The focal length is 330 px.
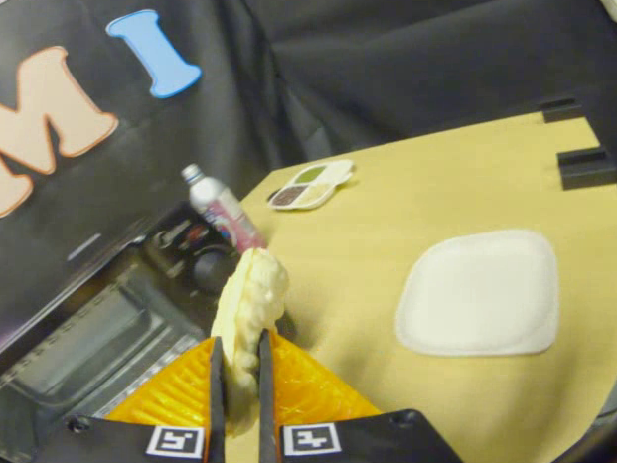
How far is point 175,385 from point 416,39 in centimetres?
91.6

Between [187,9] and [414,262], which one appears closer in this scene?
[414,262]

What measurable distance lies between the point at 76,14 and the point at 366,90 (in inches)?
32.20

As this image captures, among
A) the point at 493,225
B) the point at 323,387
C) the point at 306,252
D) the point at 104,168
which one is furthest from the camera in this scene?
the point at 104,168

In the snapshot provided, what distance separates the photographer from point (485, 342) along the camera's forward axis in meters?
0.201

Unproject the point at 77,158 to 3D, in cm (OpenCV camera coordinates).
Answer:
(-45.7, -16.7, 51.8)

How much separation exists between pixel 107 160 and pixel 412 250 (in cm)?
60.2

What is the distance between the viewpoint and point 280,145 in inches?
36.24

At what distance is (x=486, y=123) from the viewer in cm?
47.3

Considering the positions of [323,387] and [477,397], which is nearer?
[323,387]

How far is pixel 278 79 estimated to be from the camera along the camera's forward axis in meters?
0.892

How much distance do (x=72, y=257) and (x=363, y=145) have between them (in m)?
0.861

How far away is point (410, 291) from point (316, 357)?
0.348ft

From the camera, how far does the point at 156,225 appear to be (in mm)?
199

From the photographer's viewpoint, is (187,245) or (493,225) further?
(493,225)

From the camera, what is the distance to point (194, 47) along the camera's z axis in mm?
694

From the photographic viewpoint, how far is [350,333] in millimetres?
280

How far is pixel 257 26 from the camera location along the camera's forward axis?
799 millimetres

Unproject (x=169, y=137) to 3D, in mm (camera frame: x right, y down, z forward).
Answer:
(-313, -249, 667)

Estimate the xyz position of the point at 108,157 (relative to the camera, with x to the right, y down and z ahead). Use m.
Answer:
(-0.410, -0.176, 0.566)

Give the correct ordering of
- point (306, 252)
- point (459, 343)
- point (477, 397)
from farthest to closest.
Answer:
1. point (306, 252)
2. point (459, 343)
3. point (477, 397)

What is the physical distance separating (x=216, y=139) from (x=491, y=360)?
76.7 centimetres

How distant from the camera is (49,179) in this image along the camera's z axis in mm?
477
